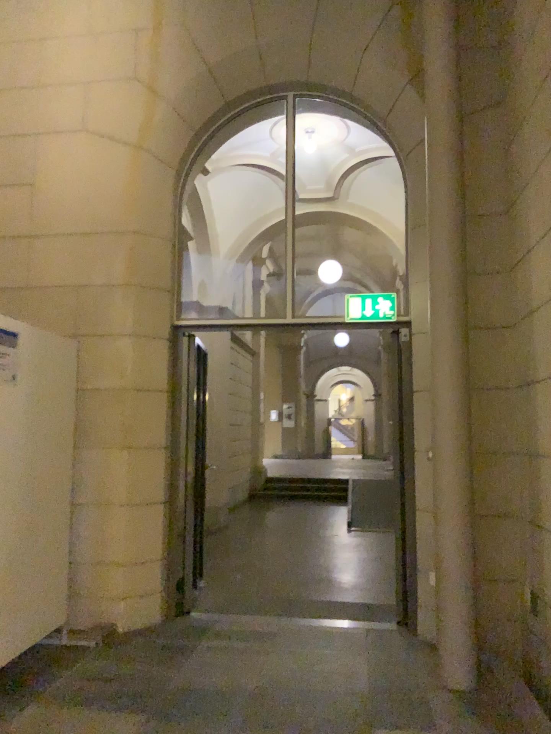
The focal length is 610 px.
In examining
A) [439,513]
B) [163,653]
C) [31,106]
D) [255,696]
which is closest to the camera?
[255,696]

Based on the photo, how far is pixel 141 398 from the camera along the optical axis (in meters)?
4.39

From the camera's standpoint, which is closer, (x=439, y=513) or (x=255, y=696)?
(x=255, y=696)

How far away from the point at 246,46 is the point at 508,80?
6.27 feet

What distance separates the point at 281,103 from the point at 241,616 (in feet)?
12.6

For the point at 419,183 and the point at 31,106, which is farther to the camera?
the point at 31,106

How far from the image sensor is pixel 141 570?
425cm

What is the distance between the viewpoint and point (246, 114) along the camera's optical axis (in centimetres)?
475

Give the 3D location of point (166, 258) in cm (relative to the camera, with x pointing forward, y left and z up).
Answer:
(453, 80, 75)

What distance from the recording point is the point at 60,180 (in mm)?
4598

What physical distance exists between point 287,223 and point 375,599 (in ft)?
9.89

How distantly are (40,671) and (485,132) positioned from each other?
426 centimetres

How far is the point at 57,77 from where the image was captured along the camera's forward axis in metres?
4.68

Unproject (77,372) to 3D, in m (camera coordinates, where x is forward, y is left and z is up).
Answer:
(4.27, 1.37, -0.10)

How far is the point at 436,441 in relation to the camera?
3379mm

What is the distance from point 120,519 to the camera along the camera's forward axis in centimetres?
425

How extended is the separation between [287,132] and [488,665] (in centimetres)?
385

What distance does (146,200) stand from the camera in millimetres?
4531

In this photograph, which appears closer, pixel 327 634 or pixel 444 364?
pixel 444 364

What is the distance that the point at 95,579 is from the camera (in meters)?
4.14

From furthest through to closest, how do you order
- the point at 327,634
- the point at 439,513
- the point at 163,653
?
the point at 327,634, the point at 163,653, the point at 439,513

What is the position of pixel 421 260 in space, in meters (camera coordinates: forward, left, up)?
(4.08, -0.98, 0.65)

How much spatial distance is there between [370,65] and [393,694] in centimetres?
402
